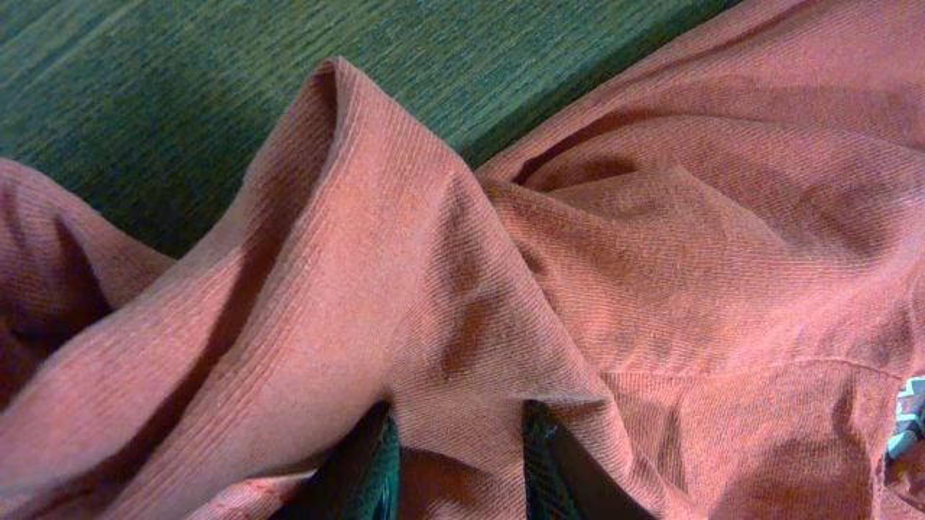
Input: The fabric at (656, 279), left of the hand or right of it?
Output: Right
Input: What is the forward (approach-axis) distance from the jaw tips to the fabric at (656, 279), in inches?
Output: 0.5 in
